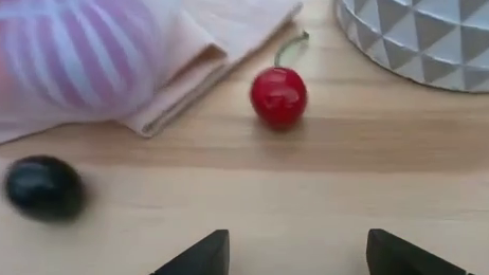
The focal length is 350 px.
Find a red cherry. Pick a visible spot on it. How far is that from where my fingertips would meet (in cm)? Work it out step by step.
Where the fingertips would meet: at (306, 244), depth ≈ 10.9 cm
Red cherry: at (279, 97), depth ≈ 13.0 cm
Ahead = object depth - fingertip depth = 13.0 - 10.9 = 2.1 cm
Right of the fingertips ≈ -0.8 cm
Down from the fingertips ≈ -5.2 cm
Distance = sqrt(ahead^2 + right^2 + down^2) = sqrt(2.1^2 + (-0.8)^2 + (-5.2)^2) = 5.7 cm
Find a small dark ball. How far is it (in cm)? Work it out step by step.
Pixel: (44, 187)
Edge pixels: (44, 156), (44, 220)
Apparent size = 220 - 156 = 64 px
Physical size ≈ 2.3 cm
Distance from the camera = focal length * physical size / apparent size = 350 * 2.3 / 64 = 12.6 cm
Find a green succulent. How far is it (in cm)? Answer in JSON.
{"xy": [475, 35], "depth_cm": 12.6}
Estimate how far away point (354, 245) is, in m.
0.12
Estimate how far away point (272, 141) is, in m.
0.14
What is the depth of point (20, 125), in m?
0.14
